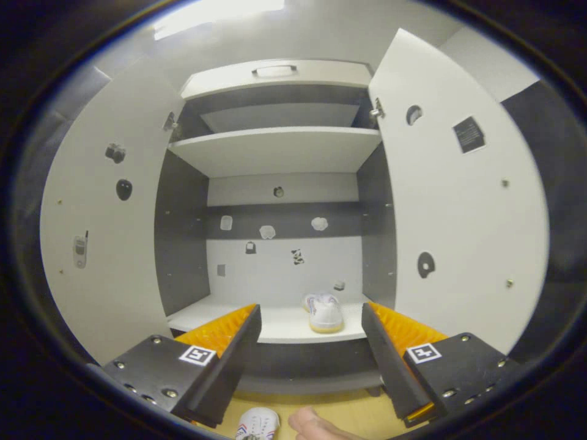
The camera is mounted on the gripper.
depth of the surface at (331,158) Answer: Its depth is about 53.1 cm.
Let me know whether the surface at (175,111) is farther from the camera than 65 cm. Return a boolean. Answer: False
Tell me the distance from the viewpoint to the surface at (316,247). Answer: 60.6 cm or so.
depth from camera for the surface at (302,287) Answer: 58.6 cm.
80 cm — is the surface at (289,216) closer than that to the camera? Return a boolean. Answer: True
